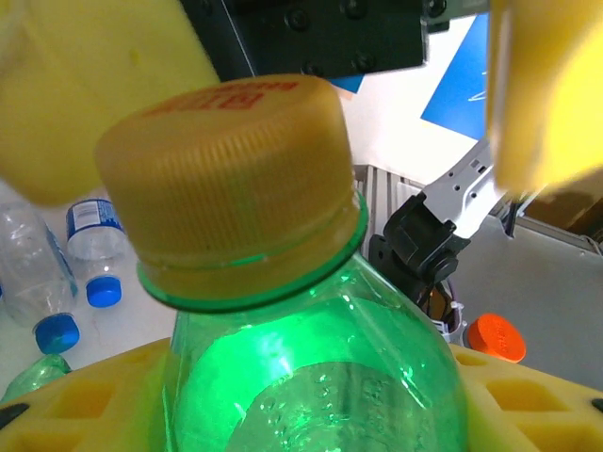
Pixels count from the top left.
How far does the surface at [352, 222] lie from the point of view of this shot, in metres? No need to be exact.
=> 0.07 metres
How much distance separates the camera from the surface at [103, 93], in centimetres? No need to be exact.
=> 7 centimetres
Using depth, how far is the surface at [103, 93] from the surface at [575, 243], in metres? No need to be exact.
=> 0.91 metres
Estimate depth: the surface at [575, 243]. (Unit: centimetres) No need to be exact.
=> 75 centimetres
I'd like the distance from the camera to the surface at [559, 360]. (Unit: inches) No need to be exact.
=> 20 inches
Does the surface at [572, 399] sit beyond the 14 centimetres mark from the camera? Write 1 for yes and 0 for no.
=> 0
